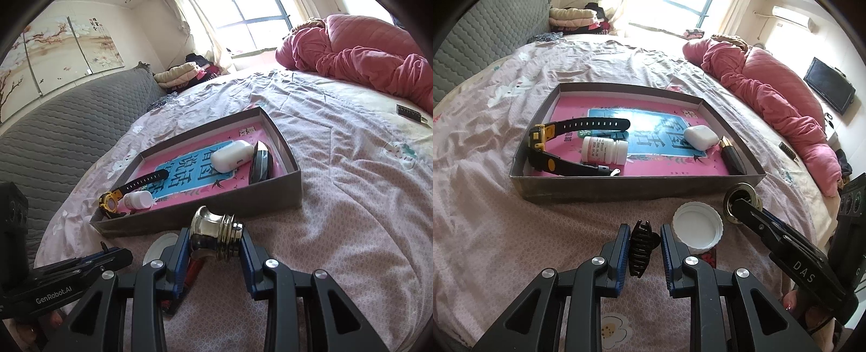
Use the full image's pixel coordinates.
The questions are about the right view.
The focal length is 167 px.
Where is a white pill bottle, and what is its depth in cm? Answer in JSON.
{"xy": [603, 150], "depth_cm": 15.6}
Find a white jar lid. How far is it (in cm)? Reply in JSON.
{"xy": [697, 231], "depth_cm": 14.2}
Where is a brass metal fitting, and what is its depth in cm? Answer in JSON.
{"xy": [728, 200], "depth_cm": 15.9}
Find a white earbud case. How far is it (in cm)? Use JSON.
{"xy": [701, 138], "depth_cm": 22.2}
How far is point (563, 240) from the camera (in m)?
0.122
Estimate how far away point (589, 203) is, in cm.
14.7
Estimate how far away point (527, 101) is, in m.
0.213
